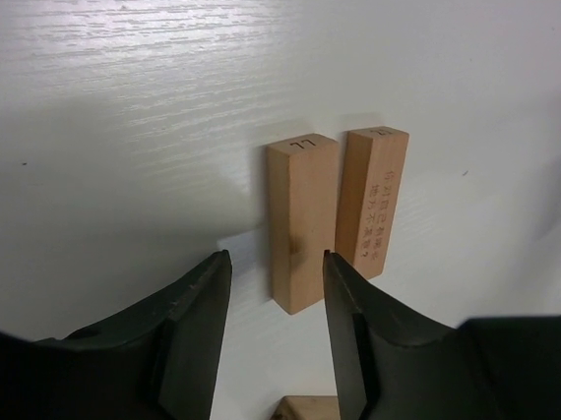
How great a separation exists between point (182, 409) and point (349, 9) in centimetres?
13.9

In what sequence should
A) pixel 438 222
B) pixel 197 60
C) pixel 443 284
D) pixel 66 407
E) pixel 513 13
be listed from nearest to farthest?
pixel 66 407, pixel 197 60, pixel 513 13, pixel 438 222, pixel 443 284

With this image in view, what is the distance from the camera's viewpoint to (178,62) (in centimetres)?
11.3

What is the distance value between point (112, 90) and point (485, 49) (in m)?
0.191

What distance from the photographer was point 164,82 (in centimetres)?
11.3

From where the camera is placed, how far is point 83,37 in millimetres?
97

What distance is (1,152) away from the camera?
96 mm

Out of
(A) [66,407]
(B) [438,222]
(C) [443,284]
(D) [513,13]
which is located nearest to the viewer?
(A) [66,407]

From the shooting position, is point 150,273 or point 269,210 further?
point 269,210

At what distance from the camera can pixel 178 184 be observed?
127mm

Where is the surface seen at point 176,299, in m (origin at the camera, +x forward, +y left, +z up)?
(0.095, 0.025, -0.022)

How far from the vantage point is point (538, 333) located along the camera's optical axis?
0.107 ft

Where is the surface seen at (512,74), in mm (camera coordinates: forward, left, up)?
(228, -140, 82)

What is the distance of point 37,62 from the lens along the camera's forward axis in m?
0.094

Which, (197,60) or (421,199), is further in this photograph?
(421,199)

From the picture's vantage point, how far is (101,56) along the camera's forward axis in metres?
0.101

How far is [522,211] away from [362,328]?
31.7cm

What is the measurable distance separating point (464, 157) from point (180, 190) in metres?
0.180

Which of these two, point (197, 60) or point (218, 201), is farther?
point (218, 201)

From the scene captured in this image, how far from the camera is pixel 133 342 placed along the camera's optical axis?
0.205ft

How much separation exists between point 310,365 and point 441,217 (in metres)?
0.123

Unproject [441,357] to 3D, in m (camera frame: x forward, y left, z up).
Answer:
(0.039, -0.016, -0.015)

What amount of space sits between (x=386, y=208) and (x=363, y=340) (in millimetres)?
123
